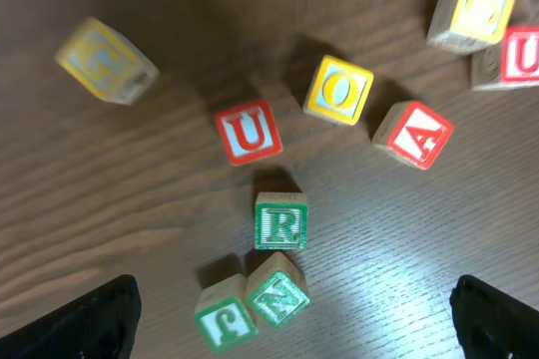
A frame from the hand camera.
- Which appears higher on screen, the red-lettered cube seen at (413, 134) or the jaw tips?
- the red-lettered cube seen at (413, 134)
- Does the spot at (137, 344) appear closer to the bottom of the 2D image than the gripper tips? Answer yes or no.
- yes
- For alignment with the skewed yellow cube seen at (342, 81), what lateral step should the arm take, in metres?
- right by 0.028 m
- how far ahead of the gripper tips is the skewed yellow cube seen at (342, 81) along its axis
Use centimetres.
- 11.1 cm
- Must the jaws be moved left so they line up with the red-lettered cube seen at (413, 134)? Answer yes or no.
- no
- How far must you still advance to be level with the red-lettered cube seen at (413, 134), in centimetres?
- 10.4 cm
